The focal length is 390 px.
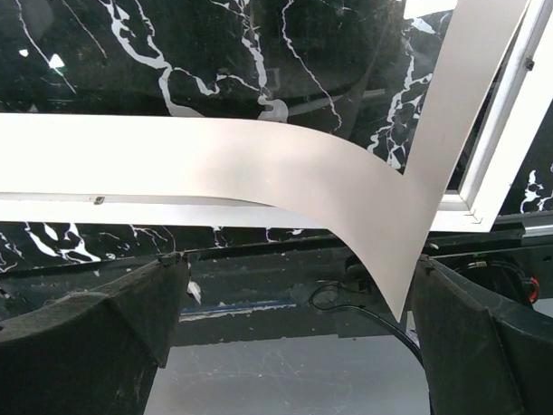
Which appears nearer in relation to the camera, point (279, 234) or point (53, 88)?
point (53, 88)

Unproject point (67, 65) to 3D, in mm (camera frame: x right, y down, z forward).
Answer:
(-105, -71, 209)

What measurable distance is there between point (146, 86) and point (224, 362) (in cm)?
30.6

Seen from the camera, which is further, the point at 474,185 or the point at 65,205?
the point at 65,205

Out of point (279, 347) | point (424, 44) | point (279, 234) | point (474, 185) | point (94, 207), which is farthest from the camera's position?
point (279, 347)

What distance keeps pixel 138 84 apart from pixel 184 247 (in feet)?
0.417

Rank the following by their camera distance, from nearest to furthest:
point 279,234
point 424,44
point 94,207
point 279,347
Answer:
point 424,44, point 94,207, point 279,234, point 279,347

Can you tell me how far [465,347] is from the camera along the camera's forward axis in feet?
0.296

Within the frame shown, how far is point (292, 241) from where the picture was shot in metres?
0.290

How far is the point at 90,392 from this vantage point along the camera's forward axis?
0.088 m

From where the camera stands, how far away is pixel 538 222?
0.852ft

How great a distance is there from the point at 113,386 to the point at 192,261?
0.217 meters

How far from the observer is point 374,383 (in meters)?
0.439

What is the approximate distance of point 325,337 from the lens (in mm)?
375

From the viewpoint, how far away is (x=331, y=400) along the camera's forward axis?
47.5 cm

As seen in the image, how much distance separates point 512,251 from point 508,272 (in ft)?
0.062

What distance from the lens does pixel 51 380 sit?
2.97 inches

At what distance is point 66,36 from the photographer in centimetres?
19.9

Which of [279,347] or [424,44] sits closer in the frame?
[424,44]

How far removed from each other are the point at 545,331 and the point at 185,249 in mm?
260

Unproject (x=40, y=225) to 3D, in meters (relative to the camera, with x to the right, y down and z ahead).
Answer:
(-0.165, 0.013, 0.291)

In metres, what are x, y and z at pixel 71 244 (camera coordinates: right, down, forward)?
(-0.150, 0.027, 0.302)

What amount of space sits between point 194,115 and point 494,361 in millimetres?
190
